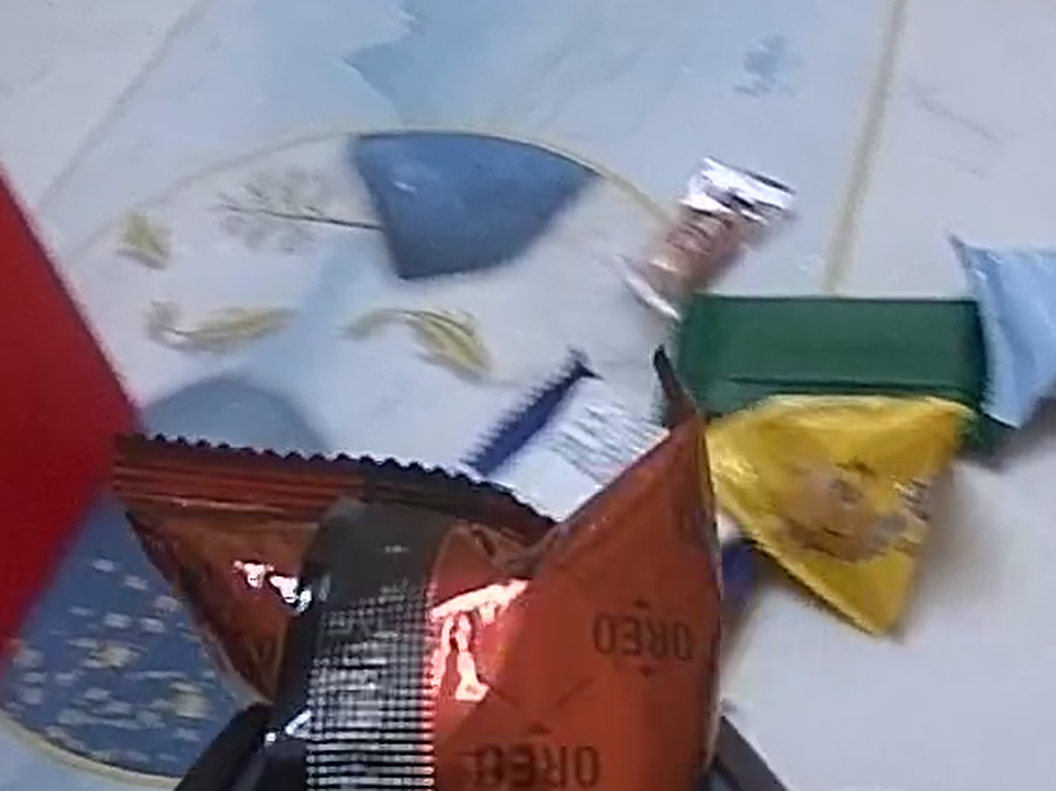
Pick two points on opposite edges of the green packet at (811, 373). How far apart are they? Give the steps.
Real size ≈ 8.1 cm
Edge pixels: (677, 371), (985, 376)
Apparent size = √((985 - 677)² + (376 - 371)²) = 308 px
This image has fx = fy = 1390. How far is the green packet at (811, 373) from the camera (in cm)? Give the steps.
Distance = focal length · real size / apparent size = 1390 · 8.1 / 308 = 36.6 cm
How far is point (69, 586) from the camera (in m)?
0.375
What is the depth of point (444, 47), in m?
0.507
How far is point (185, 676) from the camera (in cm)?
34.6
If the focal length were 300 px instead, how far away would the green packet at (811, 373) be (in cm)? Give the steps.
Distance = focal length · real size / apparent size = 300 · 8.1 / 308 = 7.9 cm
